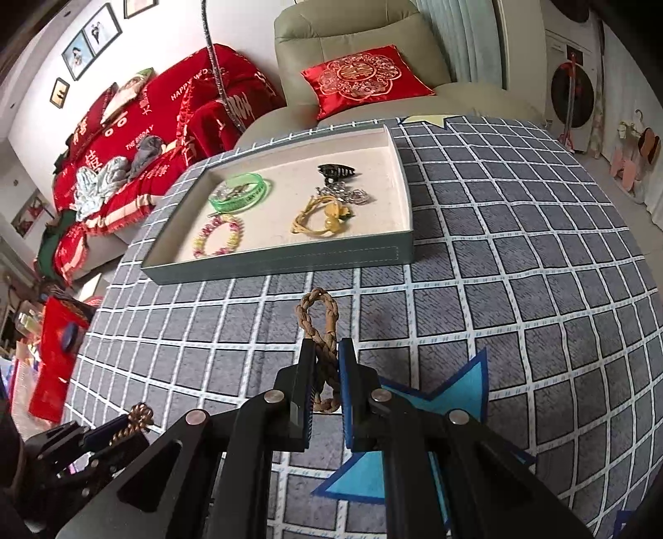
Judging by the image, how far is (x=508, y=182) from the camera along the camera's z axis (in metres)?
0.216

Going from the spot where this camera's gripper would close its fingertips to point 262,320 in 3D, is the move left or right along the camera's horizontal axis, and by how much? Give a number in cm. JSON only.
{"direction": "left", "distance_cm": 5.1}

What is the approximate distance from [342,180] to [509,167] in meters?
0.217

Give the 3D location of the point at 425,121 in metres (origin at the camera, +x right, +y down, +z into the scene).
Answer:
(0.170, -0.272, 0.341)

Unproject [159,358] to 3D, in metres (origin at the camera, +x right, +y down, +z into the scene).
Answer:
(-0.163, 0.074, 0.206)

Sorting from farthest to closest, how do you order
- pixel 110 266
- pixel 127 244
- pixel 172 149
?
pixel 110 266 > pixel 127 244 > pixel 172 149

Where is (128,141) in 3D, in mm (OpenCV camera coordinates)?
(-1384, -1000, 1185)

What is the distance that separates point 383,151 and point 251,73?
1392 millimetres

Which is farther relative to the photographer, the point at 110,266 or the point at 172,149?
the point at 110,266

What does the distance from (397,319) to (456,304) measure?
0.145ft

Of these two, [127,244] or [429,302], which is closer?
[429,302]

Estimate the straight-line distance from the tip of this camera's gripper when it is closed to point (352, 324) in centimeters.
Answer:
5.2

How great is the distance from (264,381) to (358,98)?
0.862m

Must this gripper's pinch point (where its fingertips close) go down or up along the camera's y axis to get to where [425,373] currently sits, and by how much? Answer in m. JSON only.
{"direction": "down", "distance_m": 0.020}

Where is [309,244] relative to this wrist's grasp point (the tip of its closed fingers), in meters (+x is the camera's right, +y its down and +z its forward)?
(-0.012, -0.065, 0.054)

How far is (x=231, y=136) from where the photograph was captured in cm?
77.6

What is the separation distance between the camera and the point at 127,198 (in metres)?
0.980

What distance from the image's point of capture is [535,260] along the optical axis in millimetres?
158

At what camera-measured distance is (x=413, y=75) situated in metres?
0.668

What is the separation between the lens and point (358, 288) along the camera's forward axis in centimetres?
19.2

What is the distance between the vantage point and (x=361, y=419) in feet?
0.234

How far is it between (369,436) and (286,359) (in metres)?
0.116

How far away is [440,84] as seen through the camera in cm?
79.3

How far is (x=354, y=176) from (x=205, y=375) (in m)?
0.256

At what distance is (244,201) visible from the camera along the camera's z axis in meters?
0.285

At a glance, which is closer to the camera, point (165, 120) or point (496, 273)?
point (496, 273)

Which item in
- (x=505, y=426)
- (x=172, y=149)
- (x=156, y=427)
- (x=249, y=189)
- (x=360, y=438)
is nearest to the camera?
(x=360, y=438)
